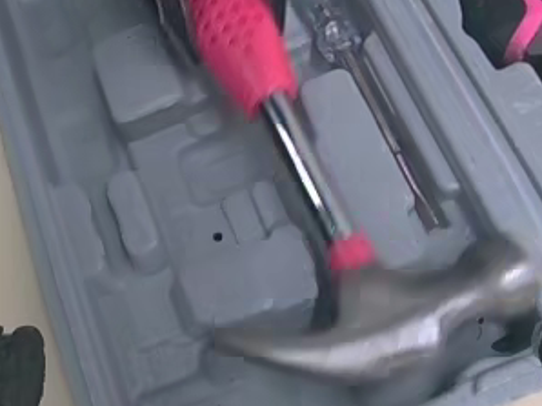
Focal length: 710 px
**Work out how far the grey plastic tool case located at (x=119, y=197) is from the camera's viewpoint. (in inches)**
approximately 7.9 inches

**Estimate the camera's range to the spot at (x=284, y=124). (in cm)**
approximately 19.1 centimetres

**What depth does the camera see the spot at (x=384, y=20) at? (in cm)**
approximately 20.9 centimetres

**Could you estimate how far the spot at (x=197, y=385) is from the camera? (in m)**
approximately 0.187 metres

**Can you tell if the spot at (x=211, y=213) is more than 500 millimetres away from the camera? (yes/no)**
no

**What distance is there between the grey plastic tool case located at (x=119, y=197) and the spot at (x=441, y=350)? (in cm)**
approximately 9.6 centimetres

